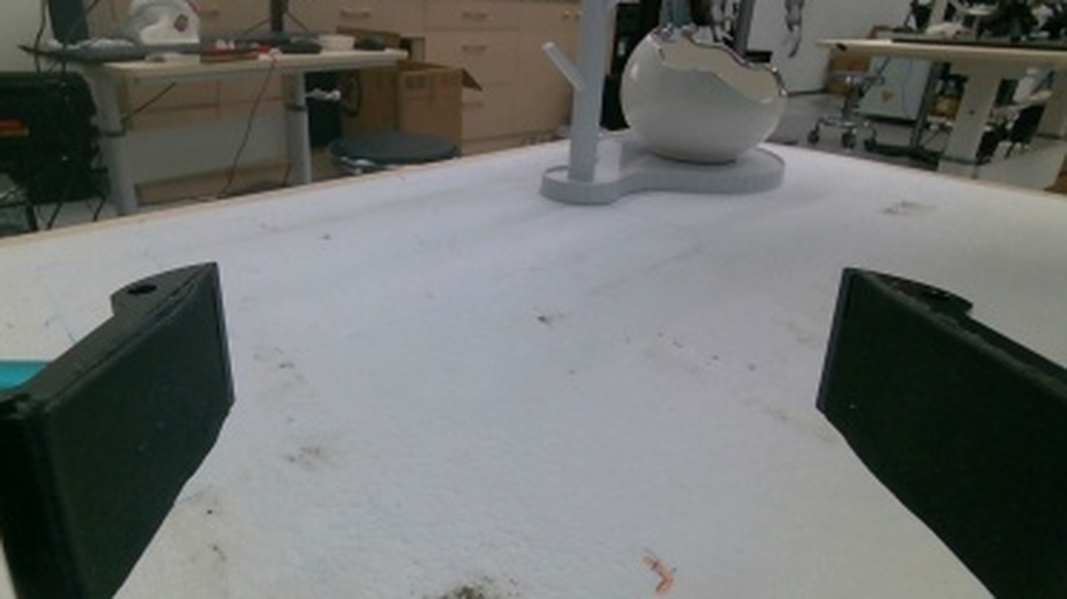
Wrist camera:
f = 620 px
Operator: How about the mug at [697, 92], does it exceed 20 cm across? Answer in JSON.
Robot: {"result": false}
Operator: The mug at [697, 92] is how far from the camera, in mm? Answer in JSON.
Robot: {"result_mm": 483}
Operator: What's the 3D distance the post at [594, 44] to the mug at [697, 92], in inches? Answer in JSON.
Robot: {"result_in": 4.3}
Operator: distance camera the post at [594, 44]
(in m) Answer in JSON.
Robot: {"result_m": 0.429}
